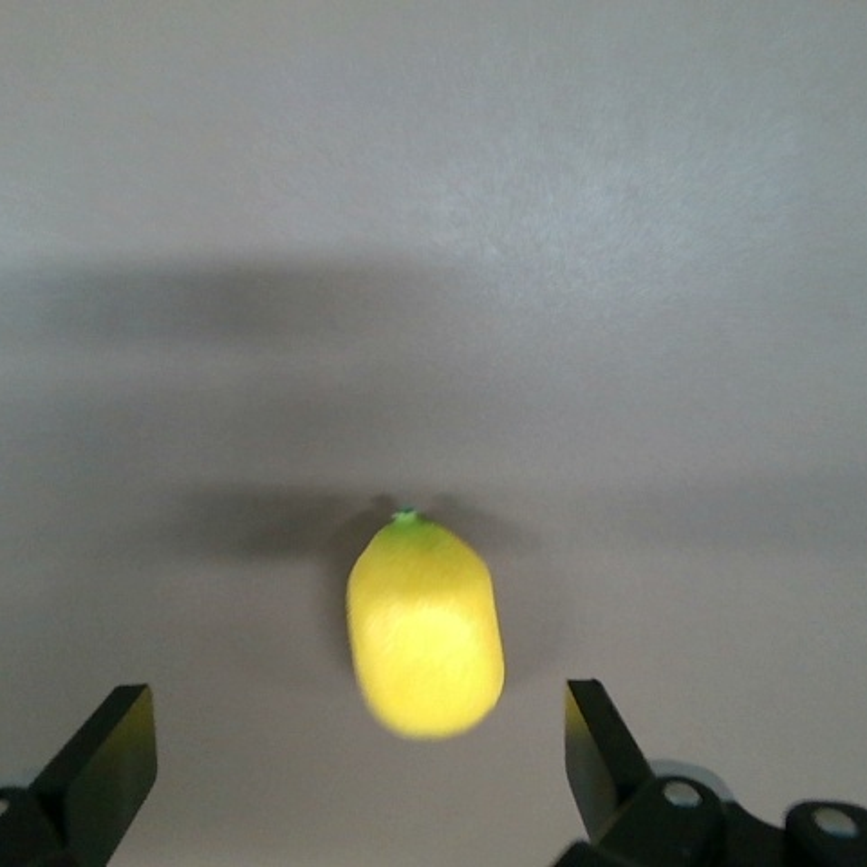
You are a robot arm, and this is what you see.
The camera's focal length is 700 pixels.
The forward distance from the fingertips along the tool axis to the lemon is 7.9 centimetres.
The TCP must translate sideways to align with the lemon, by 1.8 centimetres to the right.
